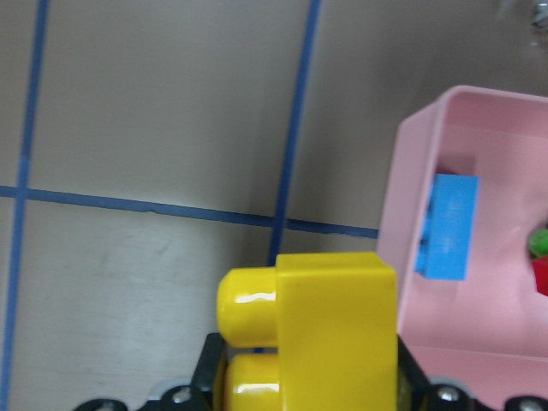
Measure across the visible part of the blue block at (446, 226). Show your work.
Actual size ≈ 9.5 cm
Endpoints: (439, 278), (455, 175)
Size in the image = √((455 − 439)² + (278 − 175)²) = 104 px
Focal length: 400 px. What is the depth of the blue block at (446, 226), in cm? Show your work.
Depth = focal length × actual size ÷ size in the image = 400 × 9.5 ÷ 104 = 36.5 cm
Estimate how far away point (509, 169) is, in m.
0.388
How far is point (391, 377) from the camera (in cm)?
12.7
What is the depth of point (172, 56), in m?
0.364
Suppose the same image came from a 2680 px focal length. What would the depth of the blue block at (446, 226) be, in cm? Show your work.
Depth = focal length × actual size ÷ size in the image = 2680 × 9.5 ÷ 104 = 244.8 cm
